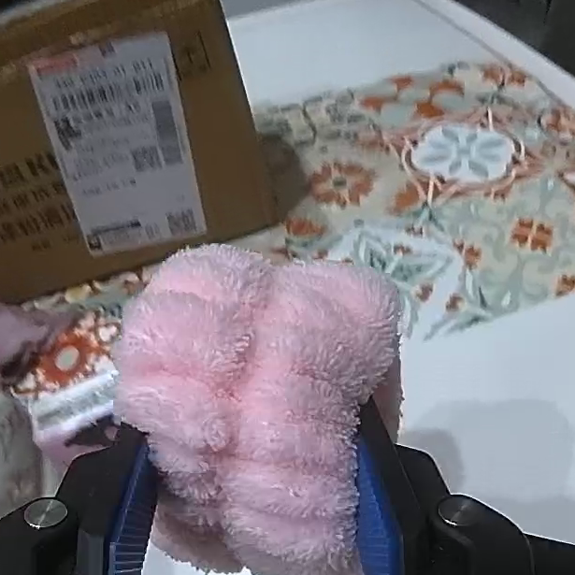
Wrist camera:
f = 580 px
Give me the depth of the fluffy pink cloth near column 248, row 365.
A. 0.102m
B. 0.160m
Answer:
A. 0.102m
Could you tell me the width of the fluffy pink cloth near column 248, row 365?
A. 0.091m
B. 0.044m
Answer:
B. 0.044m
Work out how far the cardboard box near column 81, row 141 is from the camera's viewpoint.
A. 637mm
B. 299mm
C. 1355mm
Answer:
B. 299mm
